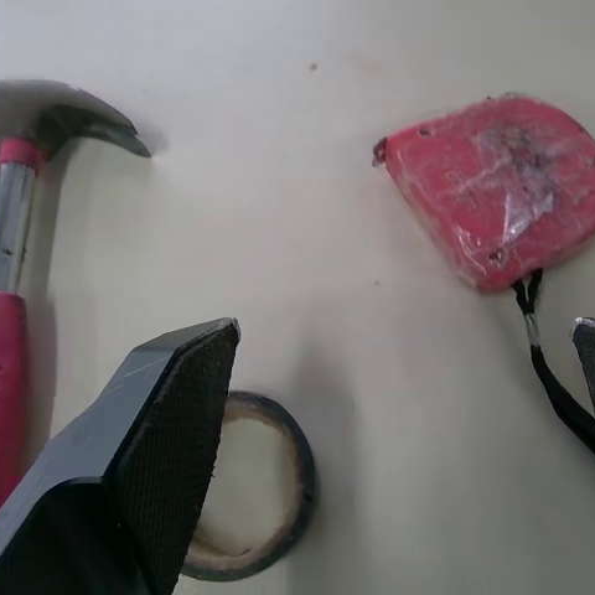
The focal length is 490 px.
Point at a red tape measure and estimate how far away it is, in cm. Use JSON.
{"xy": [503, 186], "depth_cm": 13.7}
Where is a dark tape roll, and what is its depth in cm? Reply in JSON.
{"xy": [244, 490], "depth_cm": 11.6}
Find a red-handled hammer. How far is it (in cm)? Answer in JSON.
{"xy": [1, 284], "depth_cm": 12.9}
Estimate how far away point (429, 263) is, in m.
0.146
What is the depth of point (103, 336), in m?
0.134
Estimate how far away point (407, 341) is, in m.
0.134
